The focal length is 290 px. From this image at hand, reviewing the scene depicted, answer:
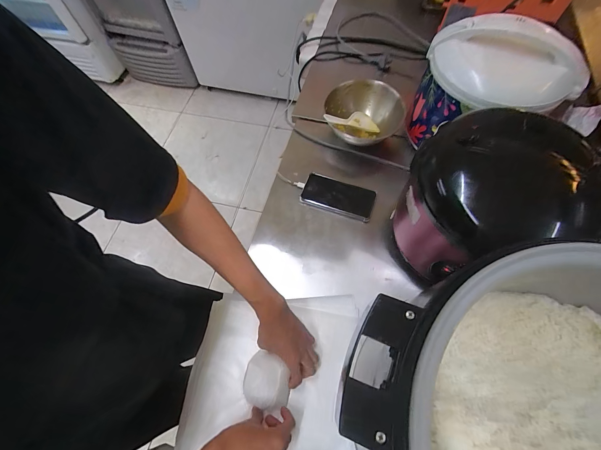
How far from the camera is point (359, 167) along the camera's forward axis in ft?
2.497

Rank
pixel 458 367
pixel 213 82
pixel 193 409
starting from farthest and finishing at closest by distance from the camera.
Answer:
1. pixel 213 82
2. pixel 193 409
3. pixel 458 367

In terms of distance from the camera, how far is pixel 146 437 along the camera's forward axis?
56.1cm

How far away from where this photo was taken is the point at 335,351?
0.534 m

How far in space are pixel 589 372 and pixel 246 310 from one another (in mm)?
501

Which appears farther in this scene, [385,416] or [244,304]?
[244,304]

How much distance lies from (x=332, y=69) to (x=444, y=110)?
0.518m

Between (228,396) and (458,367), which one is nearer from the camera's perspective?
(458,367)

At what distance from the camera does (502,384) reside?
1.064 ft

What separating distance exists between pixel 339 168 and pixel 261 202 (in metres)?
0.846

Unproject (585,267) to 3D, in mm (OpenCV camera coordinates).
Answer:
(267, 40, 267)

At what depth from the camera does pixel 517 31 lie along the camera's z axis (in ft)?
1.638

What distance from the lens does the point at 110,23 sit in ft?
6.058

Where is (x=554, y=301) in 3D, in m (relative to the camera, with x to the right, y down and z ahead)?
(0.316, 0.095, 0.355)

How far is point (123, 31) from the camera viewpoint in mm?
1856

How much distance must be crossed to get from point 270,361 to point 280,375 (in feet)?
0.092

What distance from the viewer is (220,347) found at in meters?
0.528

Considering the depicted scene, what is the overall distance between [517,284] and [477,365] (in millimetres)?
107

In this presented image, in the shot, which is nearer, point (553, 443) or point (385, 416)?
point (385, 416)

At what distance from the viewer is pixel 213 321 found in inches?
21.40

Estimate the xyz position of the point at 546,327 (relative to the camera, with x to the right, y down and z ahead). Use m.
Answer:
(0.317, 0.132, 0.367)

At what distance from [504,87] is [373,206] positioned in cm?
31.1

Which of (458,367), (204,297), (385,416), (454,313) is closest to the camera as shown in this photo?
(385,416)
